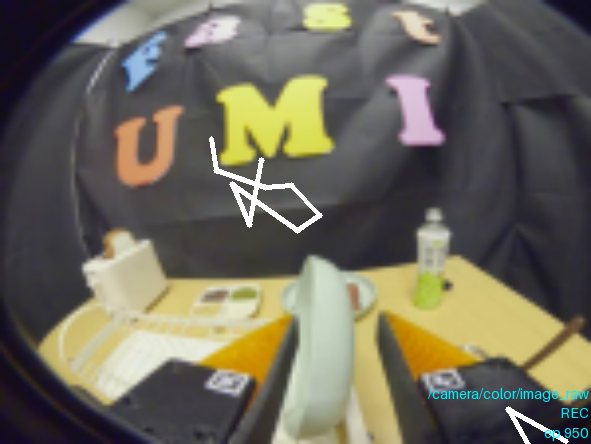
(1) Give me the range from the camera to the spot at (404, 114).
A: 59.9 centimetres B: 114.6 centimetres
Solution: A
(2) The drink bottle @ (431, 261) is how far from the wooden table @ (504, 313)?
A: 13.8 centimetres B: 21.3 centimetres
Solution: B
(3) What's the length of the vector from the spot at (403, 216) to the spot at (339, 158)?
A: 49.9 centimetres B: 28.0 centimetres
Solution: B
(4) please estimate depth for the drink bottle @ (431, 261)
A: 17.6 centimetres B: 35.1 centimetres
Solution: B
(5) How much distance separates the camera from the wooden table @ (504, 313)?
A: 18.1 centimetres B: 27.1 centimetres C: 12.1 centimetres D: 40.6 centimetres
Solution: B
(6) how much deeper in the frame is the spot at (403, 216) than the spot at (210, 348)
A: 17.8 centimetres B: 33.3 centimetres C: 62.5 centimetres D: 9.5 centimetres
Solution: B
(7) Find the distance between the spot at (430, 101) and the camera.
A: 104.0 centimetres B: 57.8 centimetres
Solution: B
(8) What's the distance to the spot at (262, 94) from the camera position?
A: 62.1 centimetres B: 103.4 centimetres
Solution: A
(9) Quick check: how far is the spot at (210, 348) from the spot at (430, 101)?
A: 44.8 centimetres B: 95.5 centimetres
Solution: B
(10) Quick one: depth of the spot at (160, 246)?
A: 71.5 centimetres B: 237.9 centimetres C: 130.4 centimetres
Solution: A
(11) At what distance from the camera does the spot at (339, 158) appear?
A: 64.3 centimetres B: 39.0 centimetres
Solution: A
